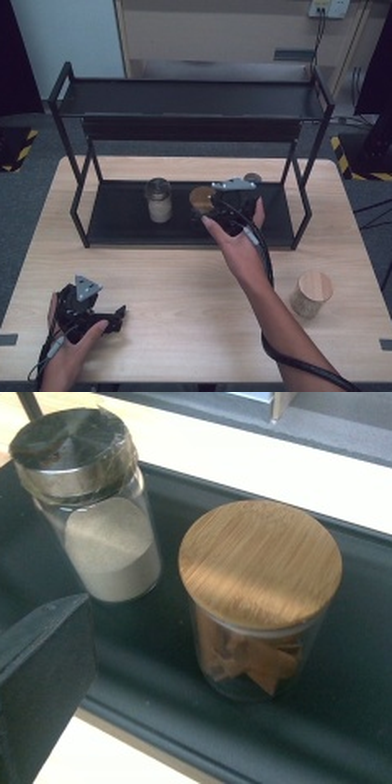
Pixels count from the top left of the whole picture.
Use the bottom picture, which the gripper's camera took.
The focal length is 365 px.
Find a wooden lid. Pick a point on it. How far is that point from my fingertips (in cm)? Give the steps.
Where the fingertips would meet: at (257, 610), depth ≈ 11.2 cm
Wooden lid: at (260, 562), depth ≈ 15.0 cm
Ahead = object depth − fingertip depth = 15.0 − 11.2 = 3.8 cm
Right of the fingertips ≈ 0.4 cm
Down from the fingertips ≈ -1.7 cm
Distance = √(ahead² + right² + down²) = √(3.8² + 0.4² + (-1.7)²) = 4.2 cm
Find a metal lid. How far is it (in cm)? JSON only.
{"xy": [74, 454], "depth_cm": 16.4}
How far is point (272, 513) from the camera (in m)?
0.168
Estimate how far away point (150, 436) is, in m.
0.371
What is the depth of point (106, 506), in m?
0.179
